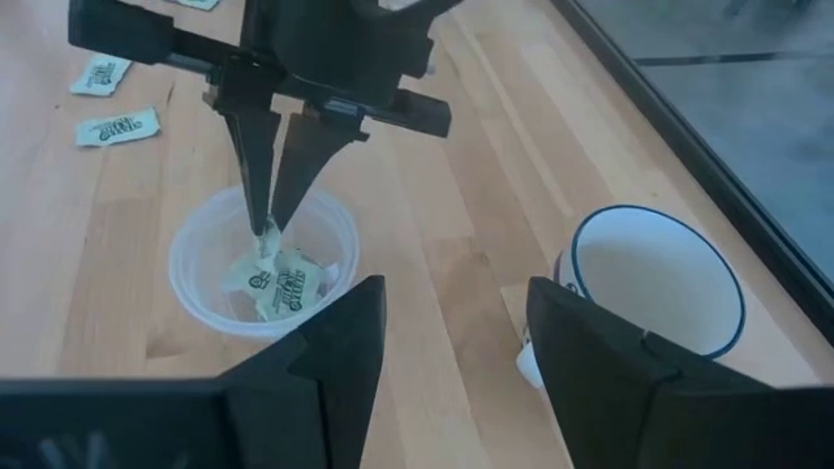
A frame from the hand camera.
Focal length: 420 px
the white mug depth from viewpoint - 239mm
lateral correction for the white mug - right
